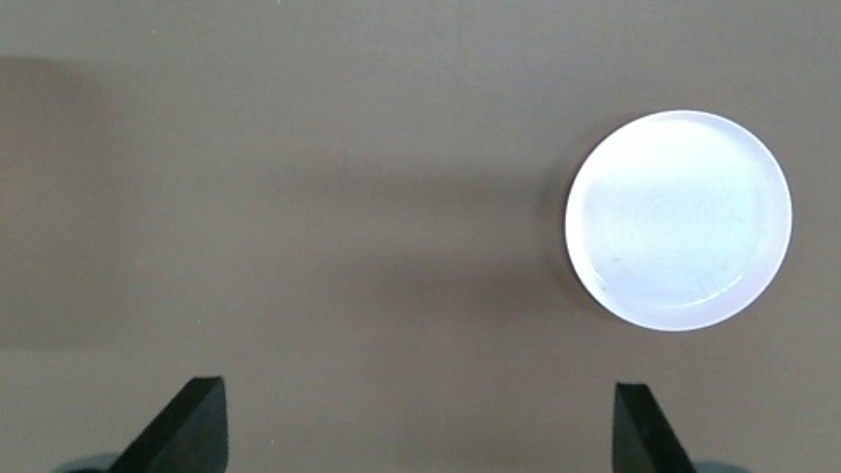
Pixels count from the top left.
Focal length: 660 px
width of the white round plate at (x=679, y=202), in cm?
Edge to edge, the white round plate at (x=679, y=202) spans 18.4 cm.
